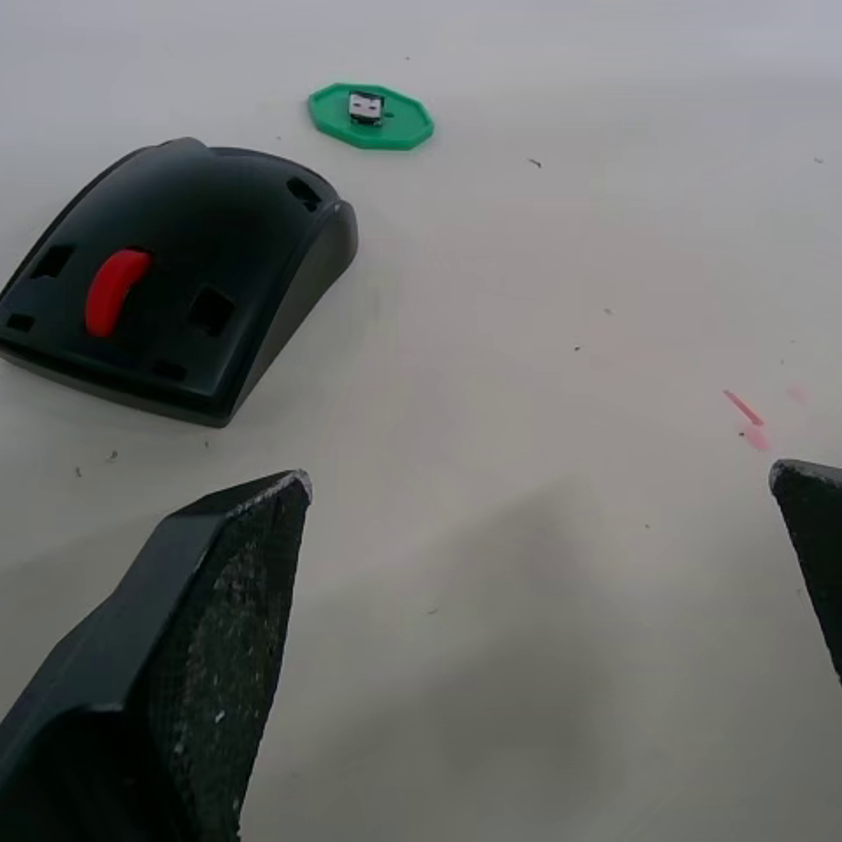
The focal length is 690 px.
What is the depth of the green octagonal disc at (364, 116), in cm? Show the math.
True size ~ 4.6 cm
Edges: (312, 113), (433, 120)
Size in pixels = sqrt((433 - 312)**2 + (120 - 113)**2) = 121 px
Depth = focal length * true size / size in pixels = 690 * 4.6 / 121 = 26.2 cm
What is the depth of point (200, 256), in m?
0.154
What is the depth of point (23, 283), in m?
0.148
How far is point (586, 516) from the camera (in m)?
0.154
